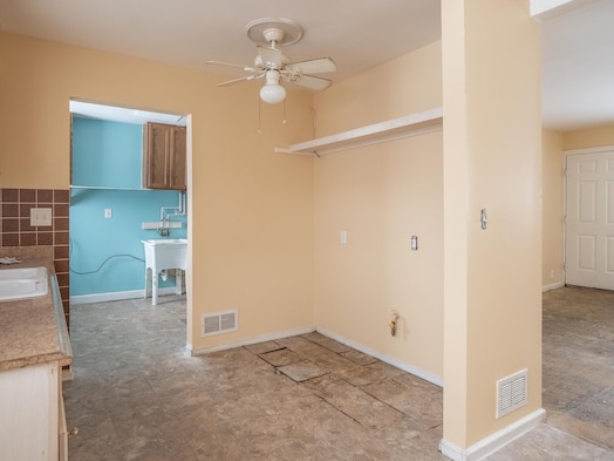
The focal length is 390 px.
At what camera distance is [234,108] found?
353 centimetres

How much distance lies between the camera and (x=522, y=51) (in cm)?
222

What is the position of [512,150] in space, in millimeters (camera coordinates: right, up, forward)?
(1097, 428, 2184)

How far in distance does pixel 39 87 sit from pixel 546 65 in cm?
398

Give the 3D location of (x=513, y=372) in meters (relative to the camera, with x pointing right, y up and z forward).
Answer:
(1.12, -0.77, 2.22)

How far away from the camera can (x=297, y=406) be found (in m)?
2.52

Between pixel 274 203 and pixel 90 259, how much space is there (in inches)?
114

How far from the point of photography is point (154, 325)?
4.15 meters

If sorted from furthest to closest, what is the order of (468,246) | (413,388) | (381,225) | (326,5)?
(381,225) → (413,388) → (326,5) → (468,246)

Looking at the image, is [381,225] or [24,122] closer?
[24,122]

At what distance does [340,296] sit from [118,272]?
3233 mm

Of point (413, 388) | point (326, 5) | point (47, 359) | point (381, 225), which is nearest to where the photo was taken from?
point (47, 359)

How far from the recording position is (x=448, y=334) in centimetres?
204

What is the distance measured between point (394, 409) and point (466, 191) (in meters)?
1.45

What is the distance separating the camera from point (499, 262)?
2.12 m

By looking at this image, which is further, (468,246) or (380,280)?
(380,280)

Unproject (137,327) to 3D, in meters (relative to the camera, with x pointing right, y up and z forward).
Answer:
(-1.79, -1.02, 4.05)

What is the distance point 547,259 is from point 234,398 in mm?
5500

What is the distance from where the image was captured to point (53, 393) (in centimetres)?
99

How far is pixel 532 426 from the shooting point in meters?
2.31

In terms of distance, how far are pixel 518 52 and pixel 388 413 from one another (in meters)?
2.20

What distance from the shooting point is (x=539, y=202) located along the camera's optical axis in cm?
238

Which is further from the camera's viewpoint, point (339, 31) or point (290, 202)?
point (290, 202)
